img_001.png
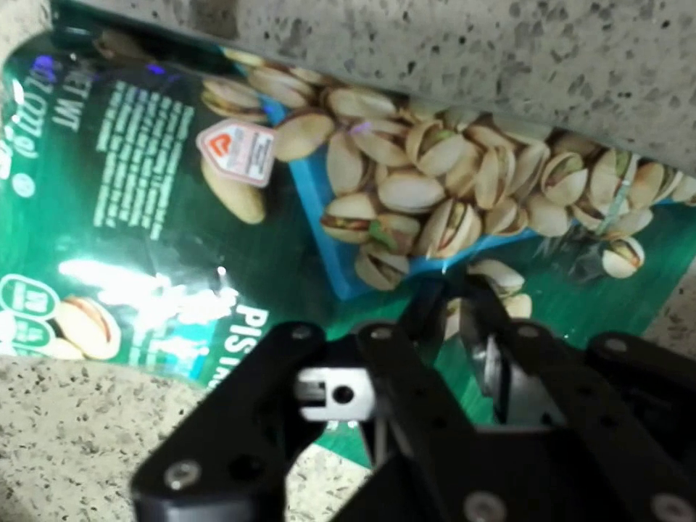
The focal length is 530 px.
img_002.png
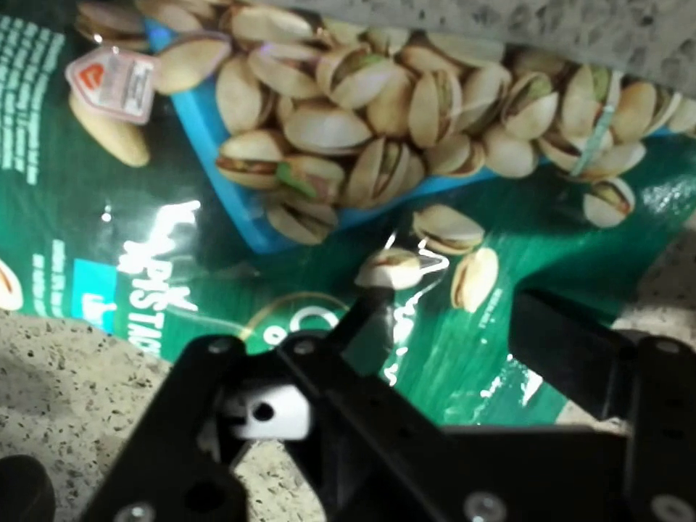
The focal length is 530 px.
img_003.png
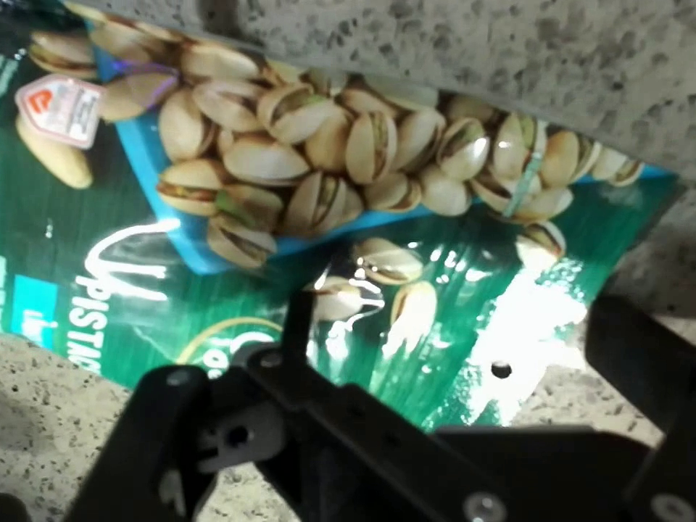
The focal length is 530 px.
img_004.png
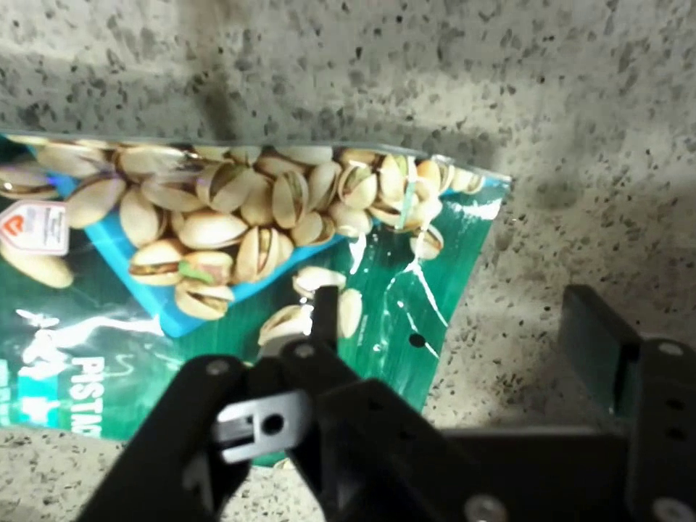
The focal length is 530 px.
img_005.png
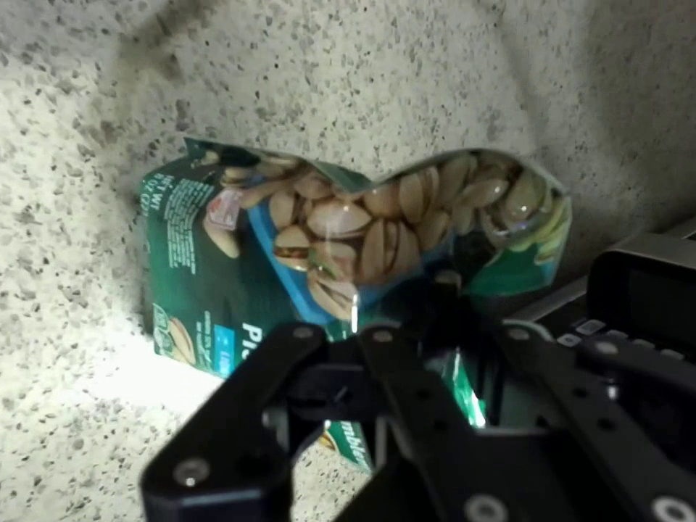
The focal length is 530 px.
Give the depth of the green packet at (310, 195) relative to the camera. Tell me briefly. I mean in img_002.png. Roughly 5.5 inches from the viewpoint.
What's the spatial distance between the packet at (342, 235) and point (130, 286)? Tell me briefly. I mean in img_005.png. Roughly 5.2 inches.
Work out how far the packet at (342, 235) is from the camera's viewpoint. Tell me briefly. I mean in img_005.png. Around 6.1 inches.
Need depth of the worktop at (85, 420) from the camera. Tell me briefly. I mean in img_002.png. Around 9.2 inches.
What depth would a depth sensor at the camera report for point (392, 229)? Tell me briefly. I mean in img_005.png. Around 6.1 inches.
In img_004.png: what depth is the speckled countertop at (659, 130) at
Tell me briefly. Maybe 7.7 inches.
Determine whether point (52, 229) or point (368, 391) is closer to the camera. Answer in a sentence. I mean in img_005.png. The nearer one is point (368, 391).
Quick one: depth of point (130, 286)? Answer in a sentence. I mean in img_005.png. The depth is 9.6 inches.
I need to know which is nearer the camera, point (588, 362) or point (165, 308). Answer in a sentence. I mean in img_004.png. It's point (588, 362).
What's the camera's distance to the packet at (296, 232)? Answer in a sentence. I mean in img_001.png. It's 5.7 inches away.
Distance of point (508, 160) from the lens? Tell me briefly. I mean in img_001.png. 5.6 inches, roughly.
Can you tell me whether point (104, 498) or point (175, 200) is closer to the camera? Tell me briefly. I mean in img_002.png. Point (104, 498), I think.
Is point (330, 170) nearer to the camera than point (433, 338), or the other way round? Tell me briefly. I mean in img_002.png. Closer: point (330, 170)
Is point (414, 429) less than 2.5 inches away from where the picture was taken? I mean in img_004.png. no
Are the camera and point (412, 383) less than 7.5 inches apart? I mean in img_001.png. yes
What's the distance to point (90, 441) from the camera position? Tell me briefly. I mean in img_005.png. Close to 9.8 inches.
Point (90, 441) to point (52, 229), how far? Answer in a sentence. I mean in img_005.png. That's roughly 4.0 inches.
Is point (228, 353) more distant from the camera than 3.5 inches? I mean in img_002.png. yes
